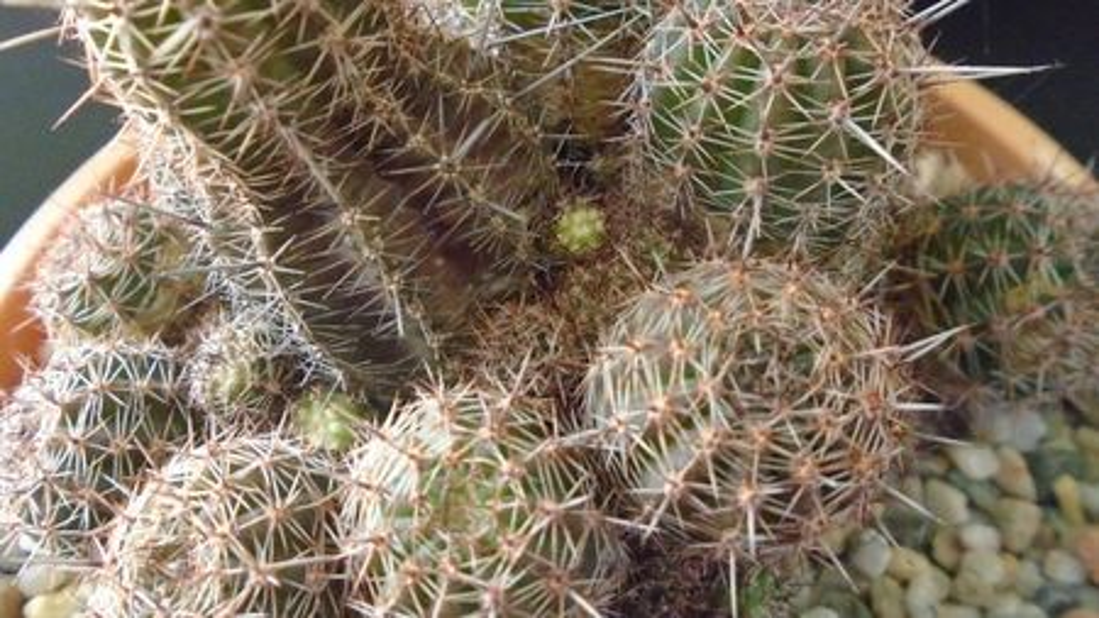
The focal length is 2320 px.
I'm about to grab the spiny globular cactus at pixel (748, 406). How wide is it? Somewhere near 30 mm.
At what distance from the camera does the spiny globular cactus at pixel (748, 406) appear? I'd say 218 mm.
